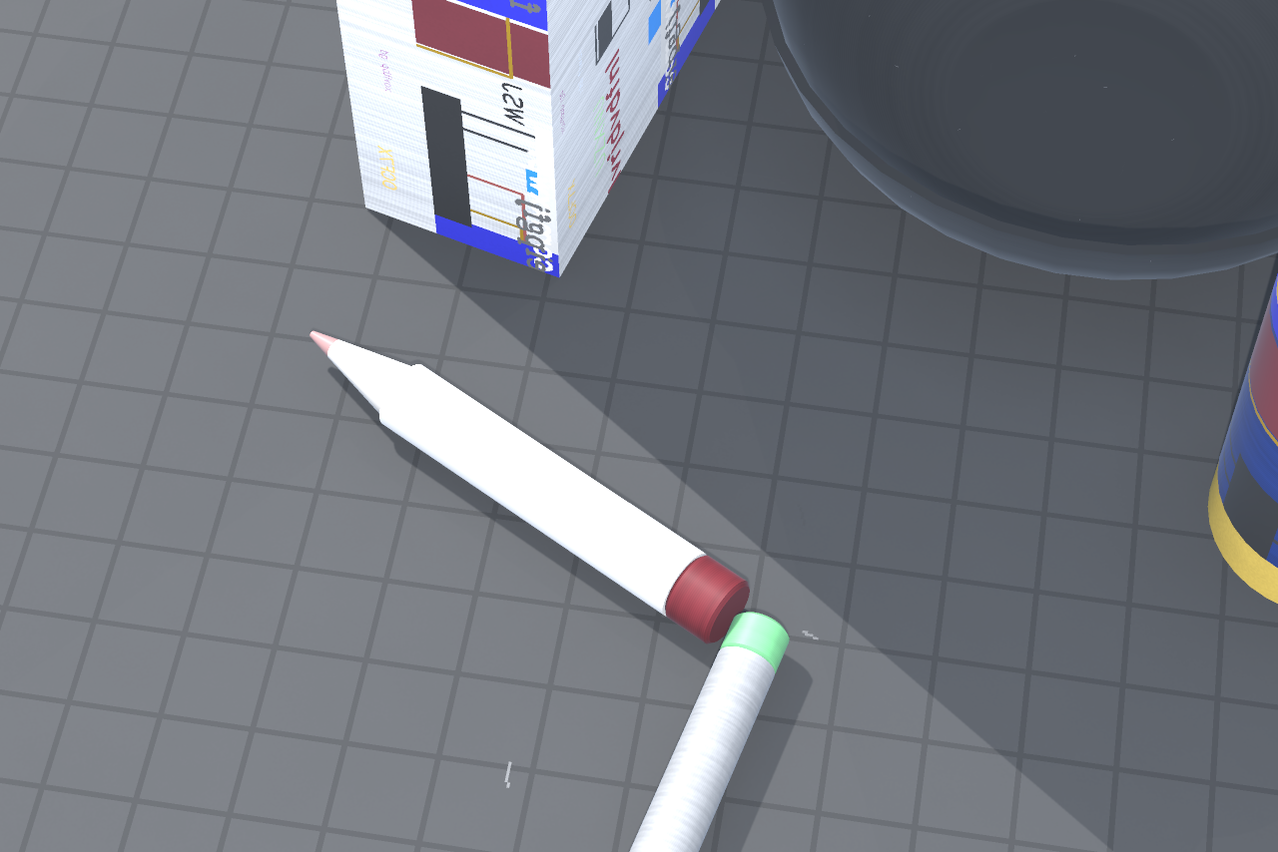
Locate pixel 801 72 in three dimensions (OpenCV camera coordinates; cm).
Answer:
(4.2, -9.1, 71.0)

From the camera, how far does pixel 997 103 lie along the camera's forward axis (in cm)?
77.6

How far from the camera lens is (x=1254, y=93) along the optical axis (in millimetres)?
776

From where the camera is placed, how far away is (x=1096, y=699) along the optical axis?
2.220 ft

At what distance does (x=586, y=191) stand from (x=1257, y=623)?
0.210m

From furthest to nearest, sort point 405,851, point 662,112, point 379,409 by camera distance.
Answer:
point 662,112
point 379,409
point 405,851

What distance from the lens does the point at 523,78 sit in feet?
2.241

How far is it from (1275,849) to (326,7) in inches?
14.20

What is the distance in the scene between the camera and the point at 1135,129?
0.771 m

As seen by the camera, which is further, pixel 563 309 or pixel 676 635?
pixel 563 309

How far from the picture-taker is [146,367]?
73.3cm

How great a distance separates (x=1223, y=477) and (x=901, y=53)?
0.167 metres

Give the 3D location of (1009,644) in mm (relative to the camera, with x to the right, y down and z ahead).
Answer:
(92, 54, 685)

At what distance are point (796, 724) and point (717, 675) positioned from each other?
0.024m

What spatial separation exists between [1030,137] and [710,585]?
17.9 cm

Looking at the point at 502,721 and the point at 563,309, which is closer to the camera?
the point at 502,721

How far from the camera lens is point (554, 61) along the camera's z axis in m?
0.677

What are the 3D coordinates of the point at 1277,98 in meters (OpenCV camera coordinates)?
(0.179, -0.092, 0.773)

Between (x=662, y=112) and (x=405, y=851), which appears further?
(x=662, y=112)

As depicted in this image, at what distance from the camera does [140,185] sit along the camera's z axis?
2.515ft

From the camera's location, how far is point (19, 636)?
68.8 cm

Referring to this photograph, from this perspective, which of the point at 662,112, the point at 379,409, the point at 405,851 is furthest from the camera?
the point at 662,112

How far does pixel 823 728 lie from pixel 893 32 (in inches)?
8.54
